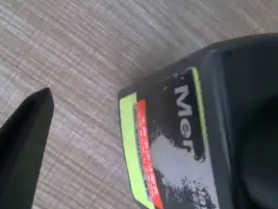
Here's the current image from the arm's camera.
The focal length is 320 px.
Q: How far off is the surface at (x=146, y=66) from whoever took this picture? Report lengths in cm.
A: 17 cm.
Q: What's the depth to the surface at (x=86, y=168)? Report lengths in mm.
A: 176 mm.
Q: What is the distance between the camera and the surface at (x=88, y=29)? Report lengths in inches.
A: 7 in.
